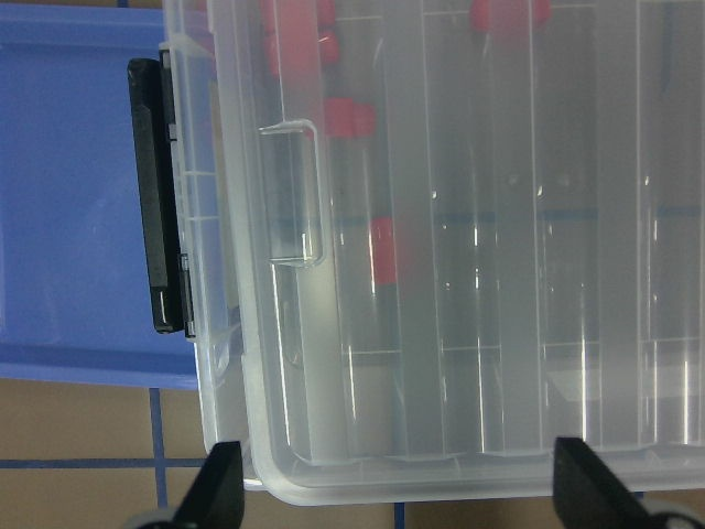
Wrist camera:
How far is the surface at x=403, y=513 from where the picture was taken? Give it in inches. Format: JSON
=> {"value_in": 20.3}
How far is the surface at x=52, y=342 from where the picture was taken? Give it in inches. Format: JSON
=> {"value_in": 19.5}
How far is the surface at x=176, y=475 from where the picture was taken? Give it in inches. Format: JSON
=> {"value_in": 20.2}
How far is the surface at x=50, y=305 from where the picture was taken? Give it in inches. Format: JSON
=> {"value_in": 19.3}
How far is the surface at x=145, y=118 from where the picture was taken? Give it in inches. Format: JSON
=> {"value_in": 12.6}
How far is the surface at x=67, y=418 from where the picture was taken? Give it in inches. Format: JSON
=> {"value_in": 20.0}
